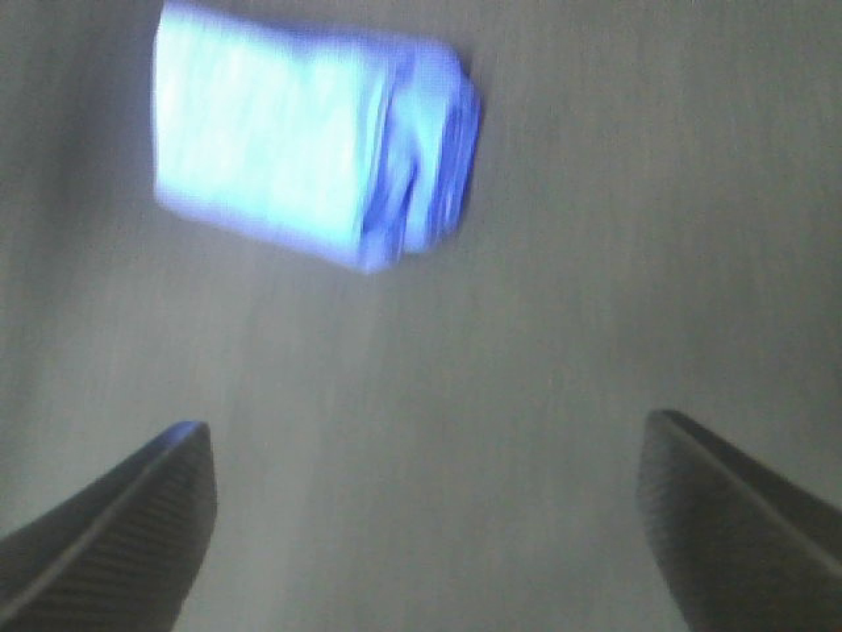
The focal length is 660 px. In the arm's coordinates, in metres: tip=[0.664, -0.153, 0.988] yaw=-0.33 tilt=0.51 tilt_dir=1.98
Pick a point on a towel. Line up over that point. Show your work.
Towel: pixel (308, 144)
Spot straight below the gripper: (569, 358)
Error right in the image ≈ -0.131 m
Error up in the image ≈ 0.111 m
Image right, in the arm's axes = (cos(yaw), sin(yaw)) = (cos(-0.33), sin(-0.33)) = (0.946, -0.324)
Image up, in the arm's axes = (-sin(yaw), cos(yaw)) = (0.324, 0.946)
Move = error right · image right + error up · image up = -0.131 · (0.946, -0.324) + 0.111 · (0.324, 0.946) = (-0.088, 0.147) m
Goal = tip + move = (0.664, -0.153) + (-0.088, 0.147) = (0.576, -0.006) m
Distance to move = √((-0.088)² + 0.147²) = 0.171 m
Lined up before moving (within 0.02 m)? 0.171 ≥ 0.02, so no
